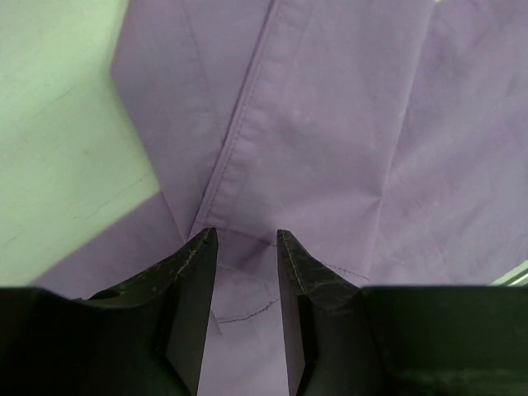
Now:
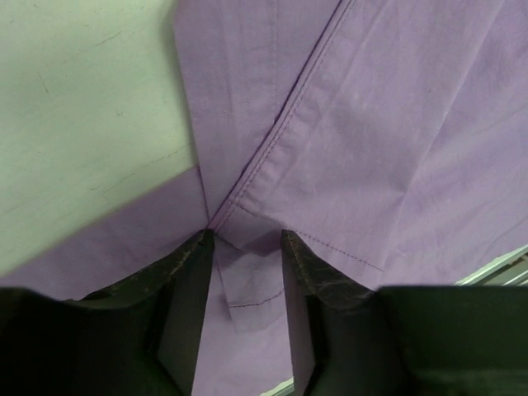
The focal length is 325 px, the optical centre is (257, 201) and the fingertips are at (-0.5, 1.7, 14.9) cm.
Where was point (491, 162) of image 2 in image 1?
[479, 158]
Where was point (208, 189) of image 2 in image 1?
[174, 211]
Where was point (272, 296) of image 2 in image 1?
[258, 311]
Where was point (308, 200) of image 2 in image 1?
[275, 213]
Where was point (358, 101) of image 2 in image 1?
[300, 116]
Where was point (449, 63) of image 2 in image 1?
[389, 67]
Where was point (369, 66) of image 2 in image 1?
[304, 82]
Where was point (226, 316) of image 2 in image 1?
[217, 330]
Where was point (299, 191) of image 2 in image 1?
[263, 205]
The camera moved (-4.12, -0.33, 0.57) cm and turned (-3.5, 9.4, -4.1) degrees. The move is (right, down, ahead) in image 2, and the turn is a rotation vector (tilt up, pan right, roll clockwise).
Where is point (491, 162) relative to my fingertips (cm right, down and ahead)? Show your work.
In image 1: (479, 158)
Lens distortion: small
Corrected for the turn = (479, 158) rotated by (3.5, -9.4, 4.1) degrees = (412, 155)
Parallax in x = 412 - 491 = -79 px
Pixels from centre = 412 - 257 = 155 px
Depth = (focal length * move right - pixels from centre * move ahead) / parallax = (325 * (-4.12) - 155 * 0.57) / (-79) = (-1339 - 88.35) / (-79) = -1427.35 / (-79) = 18.1 cm
Right of the camera ≈ 13.2 cm
Down from the camera ≈ -2.2 cm
From the fingertips = (right, down, depth) - fingertips = (13.2, -2.2, 18.1) - (-0.5, 1.7, 14.9) = (13.7, -3.9, 3.2) cm
Between the fingers? no
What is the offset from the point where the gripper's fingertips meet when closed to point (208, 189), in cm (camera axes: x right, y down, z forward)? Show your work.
In image 1: (174, 211)
Lens distortion: small
Corrected for the turn = (174, 211) rotated by (3.5, -9.4, 4.1) degrees = (114, 183)
Parallax in x = 114 - 208 = -94 px
Pixels from centre = 114 - 257 = -143 px
Depth = (focal length * move right - pixels from centre * move ahead) / parallax = (325 * (-4.12) - (-143) * 0.57) / (-94) = (-1339 - (-81.51)) / (-94) = -1257.49 / (-94) = 13.4 cm
Right of the camera = (x - centre x) * depth / focal length = (208 - 257) * 13.4 / 325 = -2.0 cm
Down from the camera = (y - centre y) * depth / focal length = (189 - 201) * 13.4 / 325 = -0.5 cm
From the fingertips = (right, down, depth) - fingertips = (-2.0, -0.5, 13.4) - (-0.5, 1.7, 14.9) = (-1.5, -2.2, -1.5) cm
Between the fingers? no
